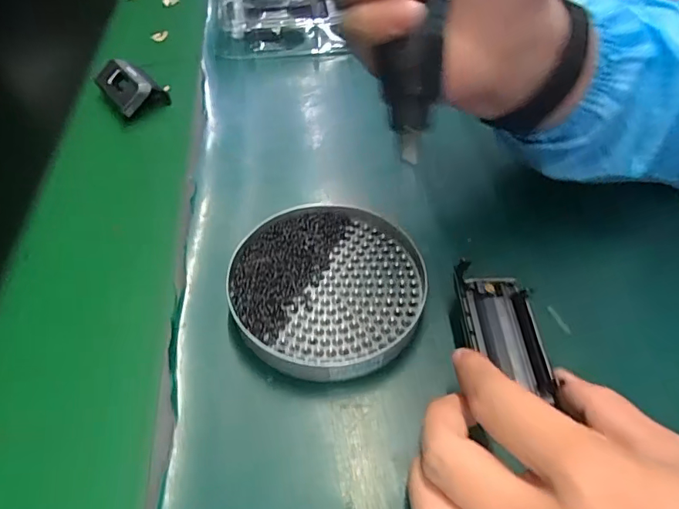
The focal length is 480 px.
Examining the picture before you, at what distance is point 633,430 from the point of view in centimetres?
21.1

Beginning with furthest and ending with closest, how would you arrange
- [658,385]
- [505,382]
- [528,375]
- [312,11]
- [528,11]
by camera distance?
[312,11], [658,385], [528,375], [528,11], [505,382]

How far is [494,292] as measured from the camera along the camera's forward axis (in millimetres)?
291

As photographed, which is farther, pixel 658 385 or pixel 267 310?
pixel 658 385

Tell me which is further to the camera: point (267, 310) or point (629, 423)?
point (267, 310)

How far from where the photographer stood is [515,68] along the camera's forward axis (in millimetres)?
249

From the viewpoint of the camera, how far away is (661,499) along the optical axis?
0.164 metres

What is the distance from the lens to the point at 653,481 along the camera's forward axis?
168 millimetres

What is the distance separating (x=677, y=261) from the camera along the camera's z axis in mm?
337

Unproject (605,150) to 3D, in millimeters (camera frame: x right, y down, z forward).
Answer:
(152, -60, 293)

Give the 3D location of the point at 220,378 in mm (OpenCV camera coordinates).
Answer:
(-67, 69, 266)

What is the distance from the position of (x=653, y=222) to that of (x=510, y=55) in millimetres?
178

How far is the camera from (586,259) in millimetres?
346

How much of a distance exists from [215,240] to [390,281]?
0.123m

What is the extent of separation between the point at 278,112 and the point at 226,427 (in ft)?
0.941

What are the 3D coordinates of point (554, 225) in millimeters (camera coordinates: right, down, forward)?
(147, -20, 348)

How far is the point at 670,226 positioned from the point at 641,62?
0.122m

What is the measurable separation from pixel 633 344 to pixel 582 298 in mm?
40

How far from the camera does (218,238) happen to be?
1.074ft

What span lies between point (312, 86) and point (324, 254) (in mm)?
214

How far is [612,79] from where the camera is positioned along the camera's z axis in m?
0.275

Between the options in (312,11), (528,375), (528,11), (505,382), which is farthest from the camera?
(312,11)

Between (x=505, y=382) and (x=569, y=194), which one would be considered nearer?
(x=505, y=382)
